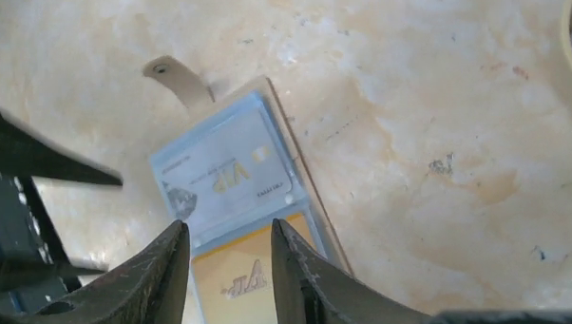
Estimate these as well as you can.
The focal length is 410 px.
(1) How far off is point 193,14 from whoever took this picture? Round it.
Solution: roughly 0.28m
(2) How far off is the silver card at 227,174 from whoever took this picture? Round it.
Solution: roughly 0.26m
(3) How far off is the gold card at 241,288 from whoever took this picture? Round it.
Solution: roughly 0.24m
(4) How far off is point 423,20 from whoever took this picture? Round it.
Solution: roughly 0.22m
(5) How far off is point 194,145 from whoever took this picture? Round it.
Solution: roughly 0.27m
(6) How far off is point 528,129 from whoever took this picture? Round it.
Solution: roughly 0.20m
